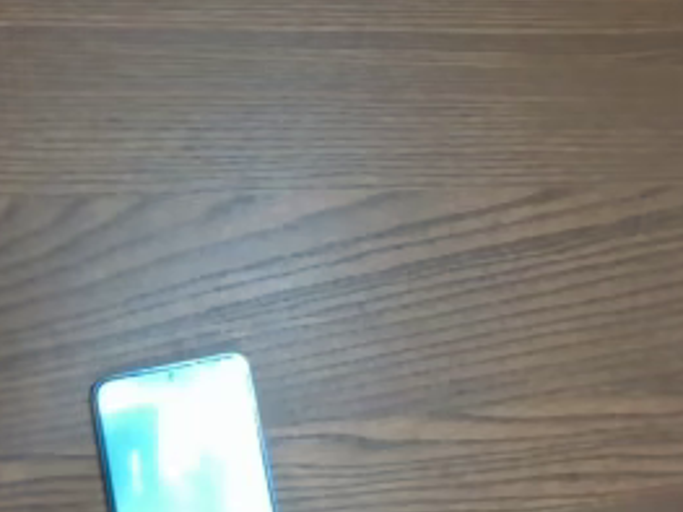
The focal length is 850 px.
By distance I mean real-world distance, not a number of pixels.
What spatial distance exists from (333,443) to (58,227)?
0.569 ft

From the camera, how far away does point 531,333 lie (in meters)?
0.472

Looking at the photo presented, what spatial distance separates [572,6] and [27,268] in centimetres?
35.5

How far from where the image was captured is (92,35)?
42.6 cm

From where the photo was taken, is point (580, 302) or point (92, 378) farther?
point (580, 302)

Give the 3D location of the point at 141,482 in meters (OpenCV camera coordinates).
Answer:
(-0.093, 0.104, 0.385)

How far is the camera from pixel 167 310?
41.2 cm

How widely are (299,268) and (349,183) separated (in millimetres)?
55

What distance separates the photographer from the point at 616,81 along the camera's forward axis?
0.523 meters

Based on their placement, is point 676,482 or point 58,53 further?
point 676,482

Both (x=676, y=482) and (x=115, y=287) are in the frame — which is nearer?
(x=115, y=287)

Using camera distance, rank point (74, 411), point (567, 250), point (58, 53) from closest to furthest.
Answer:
point (74, 411) → point (58, 53) → point (567, 250)

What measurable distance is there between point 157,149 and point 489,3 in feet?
0.719

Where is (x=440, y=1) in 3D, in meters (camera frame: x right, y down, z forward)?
(0.057, -0.148, 0.495)

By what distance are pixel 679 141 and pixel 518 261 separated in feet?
0.456

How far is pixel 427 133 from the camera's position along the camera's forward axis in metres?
0.475

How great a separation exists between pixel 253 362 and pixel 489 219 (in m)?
0.156

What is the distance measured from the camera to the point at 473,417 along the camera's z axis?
45.3 centimetres

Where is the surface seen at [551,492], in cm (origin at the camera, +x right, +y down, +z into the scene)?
(11.1, 12.6, 45.9)

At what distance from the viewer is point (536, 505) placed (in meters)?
0.455

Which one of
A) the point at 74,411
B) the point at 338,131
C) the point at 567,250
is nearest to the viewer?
the point at 74,411

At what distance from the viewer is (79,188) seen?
410mm

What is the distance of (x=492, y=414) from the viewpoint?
45.6 cm
